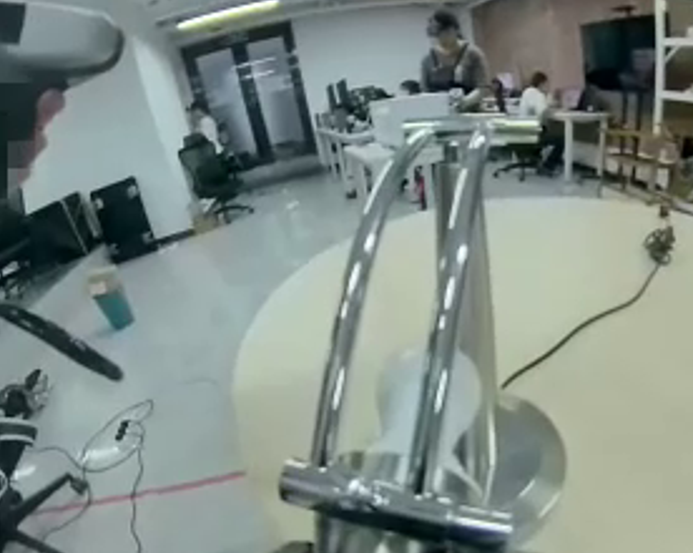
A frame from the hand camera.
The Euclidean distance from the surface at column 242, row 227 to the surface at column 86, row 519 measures 3.45 meters.
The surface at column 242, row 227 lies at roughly 4.23 meters from the camera.
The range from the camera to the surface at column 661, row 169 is 2.55 meters.
